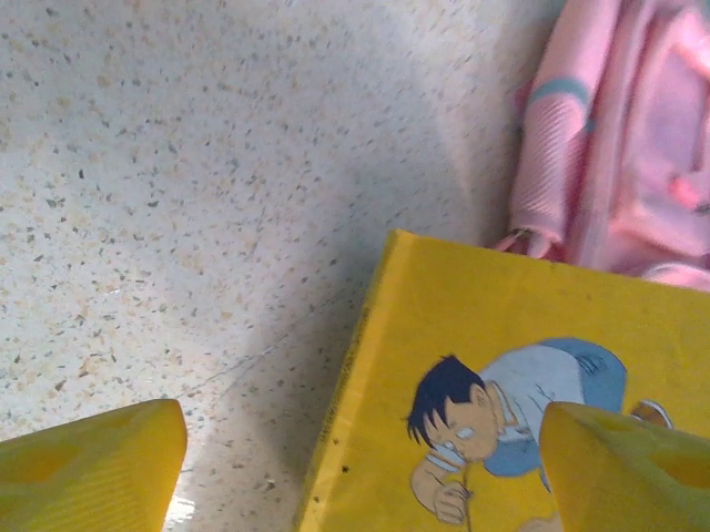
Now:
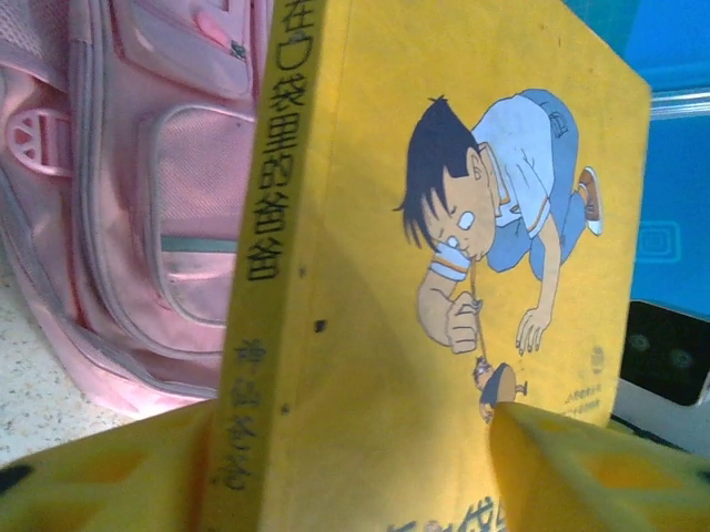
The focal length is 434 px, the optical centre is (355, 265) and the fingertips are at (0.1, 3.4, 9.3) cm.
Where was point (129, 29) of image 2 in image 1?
[628, 201]
